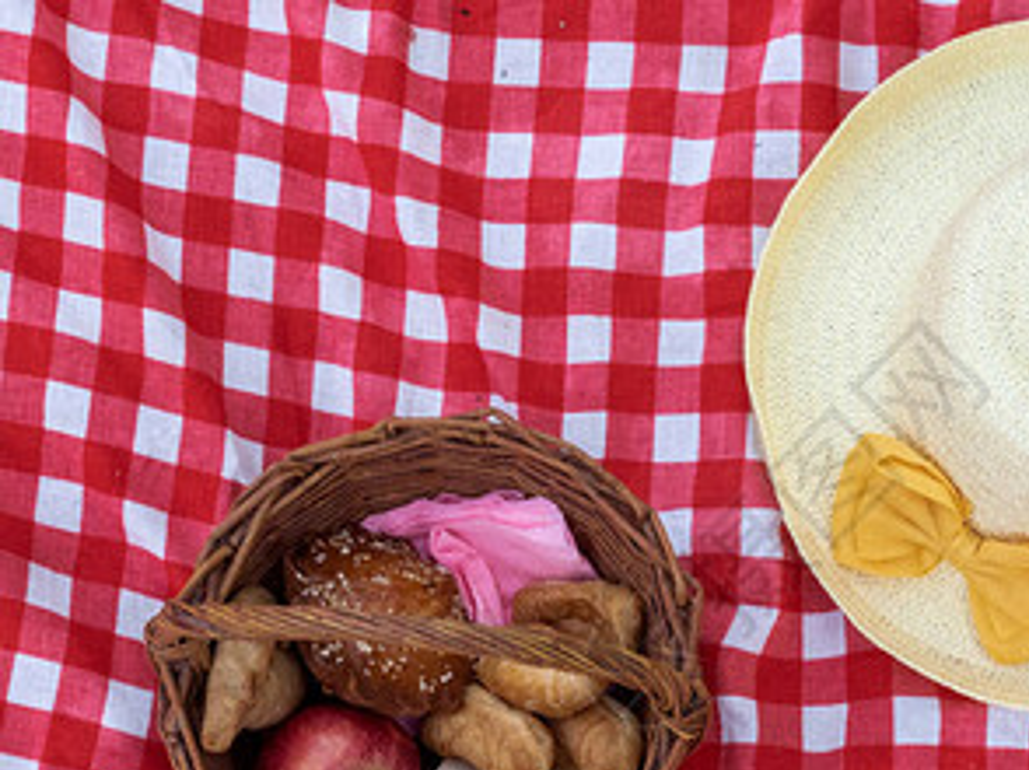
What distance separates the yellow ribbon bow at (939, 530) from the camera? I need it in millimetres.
around 1237 mm
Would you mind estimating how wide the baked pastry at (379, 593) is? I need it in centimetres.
around 10.3 cm
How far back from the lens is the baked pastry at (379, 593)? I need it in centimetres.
around 127.5 cm
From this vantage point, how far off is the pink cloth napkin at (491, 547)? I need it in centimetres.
around 131.6 cm
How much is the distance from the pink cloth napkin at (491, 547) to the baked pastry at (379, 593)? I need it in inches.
around 2.8 in
